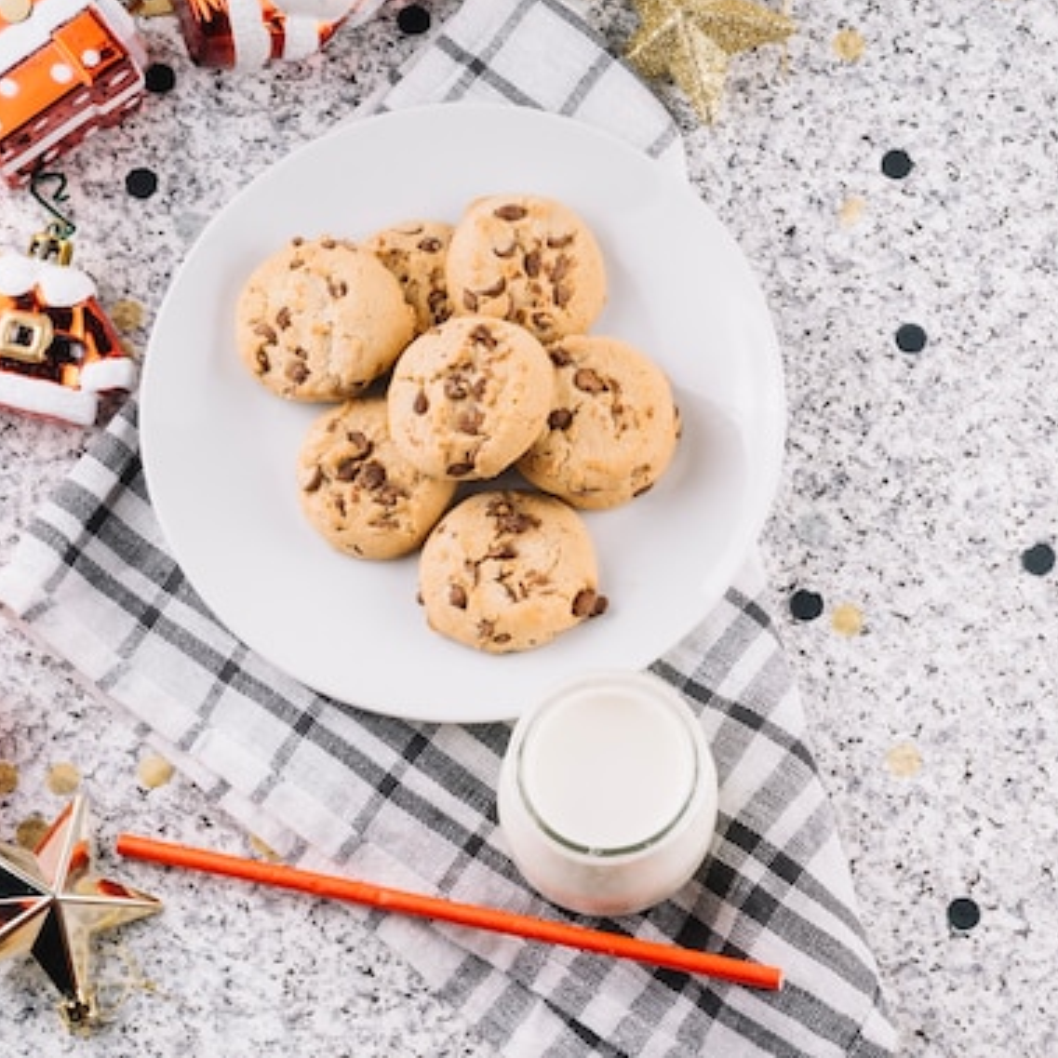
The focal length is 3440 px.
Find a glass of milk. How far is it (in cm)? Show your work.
Location: (609, 794)
Edges: (593, 914), (623, 674)
Size in the image = sqrt((623 - 593)^2 + (914 - 674)^2) = 242 px
Real size ≈ 7.1 cm
Depth = focal length * real size / size in the image = 3440 * 7.1 / 242 = 100.9 cm
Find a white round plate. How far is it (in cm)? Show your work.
Location: (263, 434)
Edges: (157, 517), (760, 305)
Size in the image = sqrt((760 - 157)^2 + (517 - 305)^2) = 639 px
Real size ≈ 19.4 cm
Depth = focal length * real size / size in the image = 3440 * 19.4 / 639 = 104.4 cm
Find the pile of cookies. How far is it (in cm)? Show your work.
Location: (464, 408)
Edges: (347, 241), (593, 615)
Size in the image = sqrt((593 - 347)^2 + (615 - 241)^2) = 448 px
Real size ≈ 13.3 cm
Depth = focal length * real size / size in the image = 3440 * 13.3 / 448 = 102.1 cm
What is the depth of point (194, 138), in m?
1.081
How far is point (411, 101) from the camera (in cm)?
107.3
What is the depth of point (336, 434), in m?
1.028
